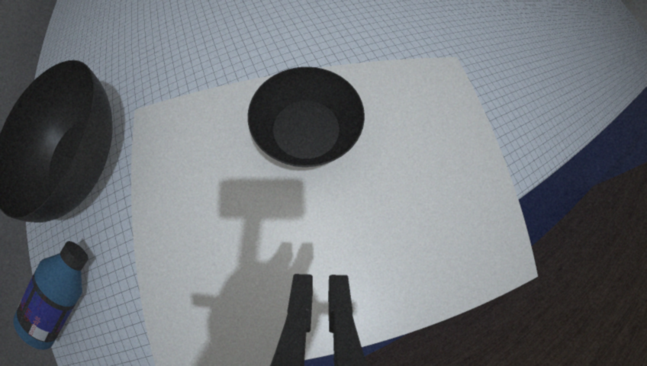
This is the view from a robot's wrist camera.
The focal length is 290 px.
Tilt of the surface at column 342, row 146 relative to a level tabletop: 58°
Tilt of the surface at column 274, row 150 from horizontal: 58°
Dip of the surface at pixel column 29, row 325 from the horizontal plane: 25°
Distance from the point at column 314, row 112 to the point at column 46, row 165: 36.4 cm
